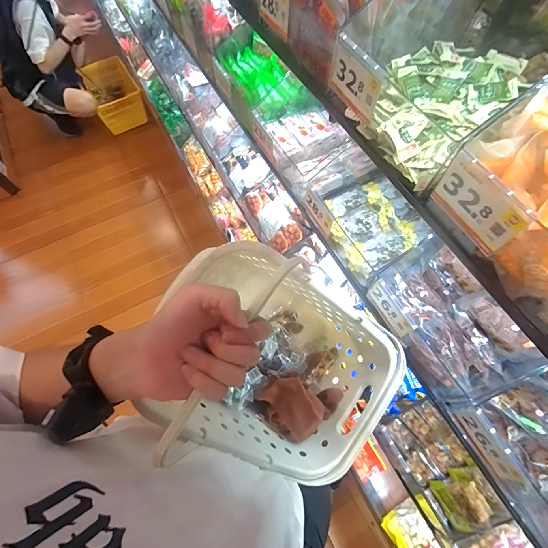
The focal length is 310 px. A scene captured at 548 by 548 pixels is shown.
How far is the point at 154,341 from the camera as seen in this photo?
0.240 metres

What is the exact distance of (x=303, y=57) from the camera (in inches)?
19.28

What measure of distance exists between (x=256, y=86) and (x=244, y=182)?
0.907ft

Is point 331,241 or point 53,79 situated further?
point 53,79

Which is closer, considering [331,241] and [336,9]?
[336,9]

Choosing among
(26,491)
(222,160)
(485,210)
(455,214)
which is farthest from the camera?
(222,160)

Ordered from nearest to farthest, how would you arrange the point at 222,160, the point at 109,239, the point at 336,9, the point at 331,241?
1. the point at 336,9
2. the point at 331,241
3. the point at 222,160
4. the point at 109,239

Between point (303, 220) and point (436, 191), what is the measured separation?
17.70 inches

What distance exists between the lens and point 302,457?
487mm

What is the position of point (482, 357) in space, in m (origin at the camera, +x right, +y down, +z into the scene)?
(0.313, 0.125, 0.460)

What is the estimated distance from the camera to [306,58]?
1.590ft

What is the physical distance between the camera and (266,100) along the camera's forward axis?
711 millimetres

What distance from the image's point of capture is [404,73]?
445mm

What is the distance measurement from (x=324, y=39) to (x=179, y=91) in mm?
923

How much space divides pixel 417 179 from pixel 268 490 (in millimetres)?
419

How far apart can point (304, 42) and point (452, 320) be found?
495 millimetres

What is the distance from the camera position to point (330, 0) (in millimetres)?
412

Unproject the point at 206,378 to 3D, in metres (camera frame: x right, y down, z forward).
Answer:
(-0.055, 0.085, 0.250)

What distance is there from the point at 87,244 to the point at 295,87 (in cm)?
161.5

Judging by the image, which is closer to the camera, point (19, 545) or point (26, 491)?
point (19, 545)

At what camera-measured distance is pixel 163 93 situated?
64.34 inches

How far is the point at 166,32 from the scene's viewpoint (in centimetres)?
129.9

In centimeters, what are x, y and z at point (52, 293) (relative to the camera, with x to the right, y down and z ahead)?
(-133.0, 11.7, 184.4)
